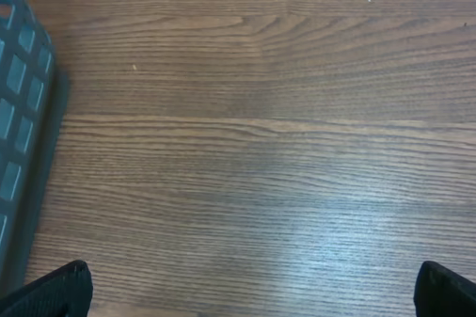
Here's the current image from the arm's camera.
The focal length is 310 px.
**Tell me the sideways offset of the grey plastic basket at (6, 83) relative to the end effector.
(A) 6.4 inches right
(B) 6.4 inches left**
B

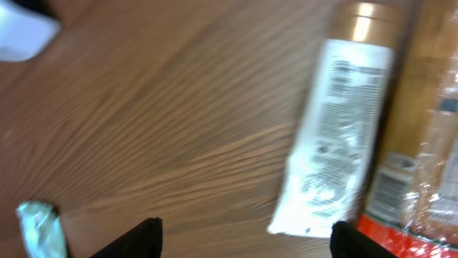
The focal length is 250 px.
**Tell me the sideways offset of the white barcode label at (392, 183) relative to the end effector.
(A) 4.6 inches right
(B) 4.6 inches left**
A

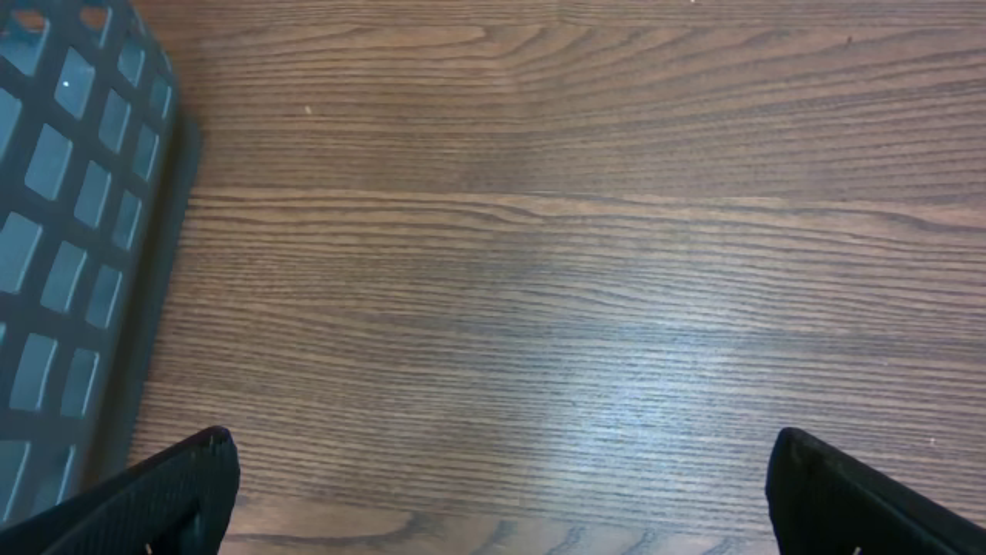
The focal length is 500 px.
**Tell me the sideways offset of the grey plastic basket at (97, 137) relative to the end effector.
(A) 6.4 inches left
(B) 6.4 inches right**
A

